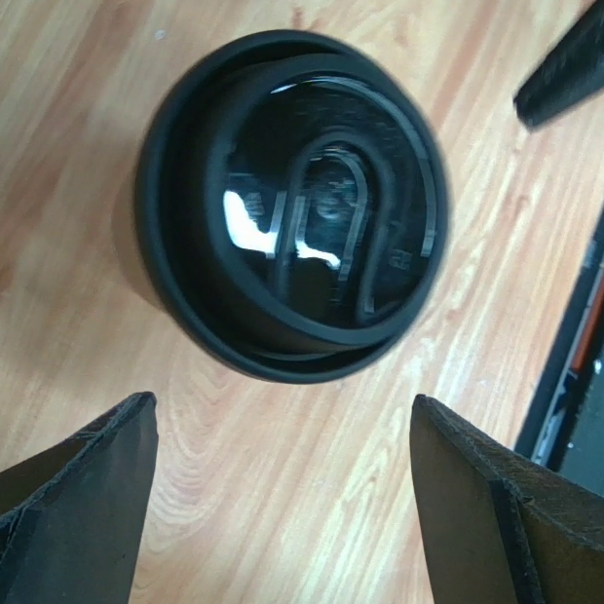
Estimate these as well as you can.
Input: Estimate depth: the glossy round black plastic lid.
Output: 143 mm
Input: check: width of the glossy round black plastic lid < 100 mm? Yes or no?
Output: Yes
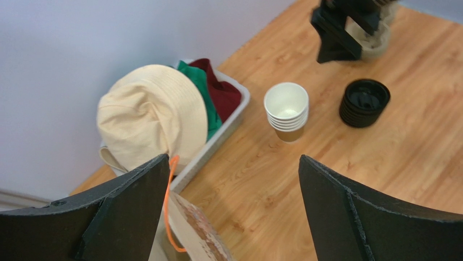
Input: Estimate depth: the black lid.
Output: 519 mm
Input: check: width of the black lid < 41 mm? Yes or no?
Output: No
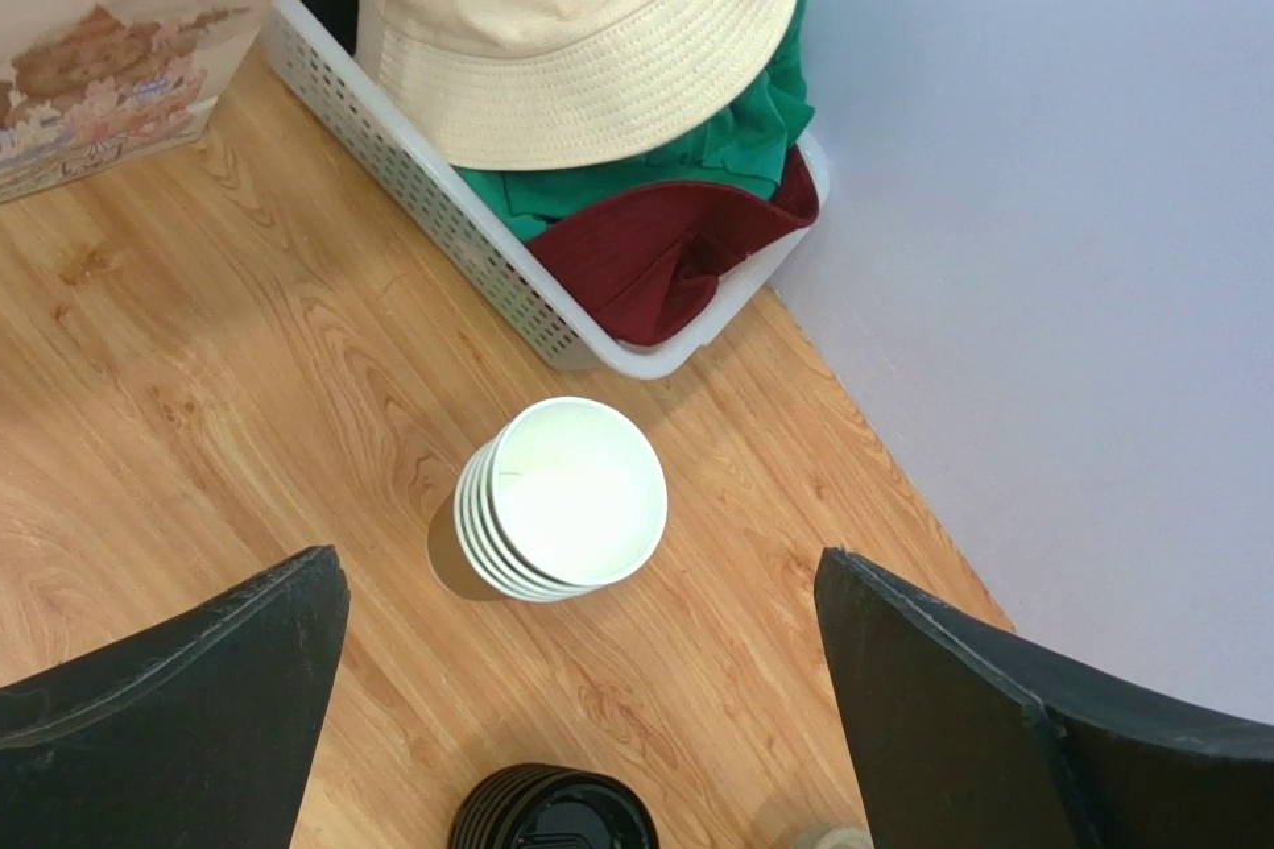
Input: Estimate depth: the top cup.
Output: 403 mm
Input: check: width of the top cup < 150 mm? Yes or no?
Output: Yes
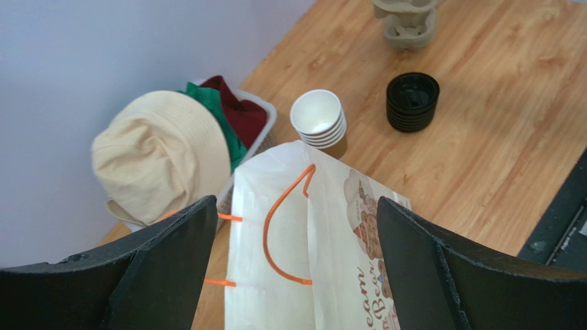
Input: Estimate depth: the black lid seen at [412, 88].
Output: 547 mm
